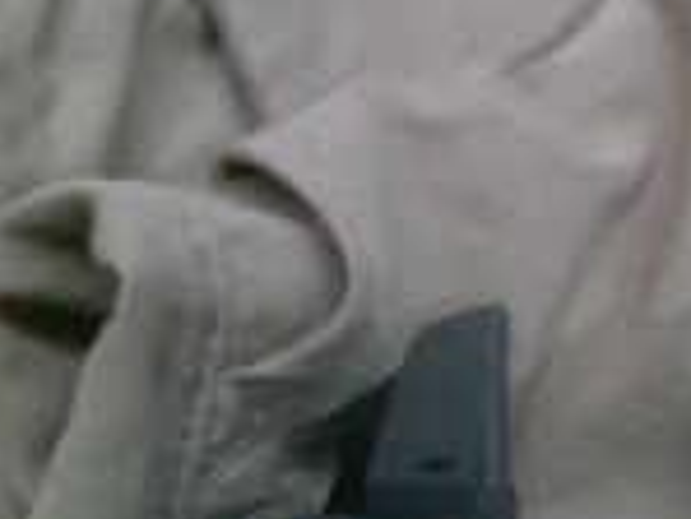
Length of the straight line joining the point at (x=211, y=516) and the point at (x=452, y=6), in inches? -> 3.5 inches
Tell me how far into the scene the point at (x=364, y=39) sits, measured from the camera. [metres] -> 0.143 metres
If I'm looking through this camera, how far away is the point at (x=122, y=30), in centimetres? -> 13.3 centimetres
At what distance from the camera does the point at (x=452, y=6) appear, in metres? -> 0.152 metres
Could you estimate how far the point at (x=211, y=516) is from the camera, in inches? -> 3.8 inches
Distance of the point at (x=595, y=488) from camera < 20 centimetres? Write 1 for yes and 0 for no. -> 1
